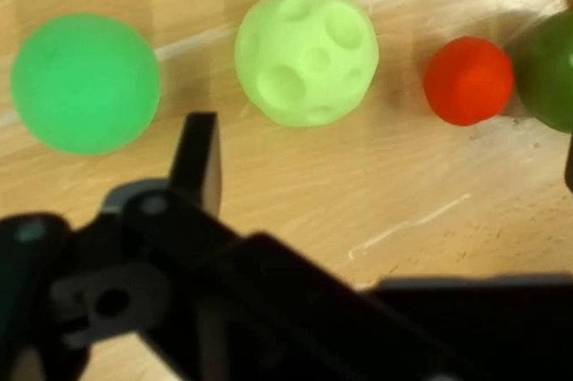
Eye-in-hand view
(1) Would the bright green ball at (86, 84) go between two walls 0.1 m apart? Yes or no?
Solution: Yes
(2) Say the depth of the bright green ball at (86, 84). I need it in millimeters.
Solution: Around 244 mm.
